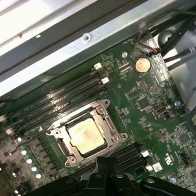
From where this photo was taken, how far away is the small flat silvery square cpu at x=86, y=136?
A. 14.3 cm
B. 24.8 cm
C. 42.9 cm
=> B
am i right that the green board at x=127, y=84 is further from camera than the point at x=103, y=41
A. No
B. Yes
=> B
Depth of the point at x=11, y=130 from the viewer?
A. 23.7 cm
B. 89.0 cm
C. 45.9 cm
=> A
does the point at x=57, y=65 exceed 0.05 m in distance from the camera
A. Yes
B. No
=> A
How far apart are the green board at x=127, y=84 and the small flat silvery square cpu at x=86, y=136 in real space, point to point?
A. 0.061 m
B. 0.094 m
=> B
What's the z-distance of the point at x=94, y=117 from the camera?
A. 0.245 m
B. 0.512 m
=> A
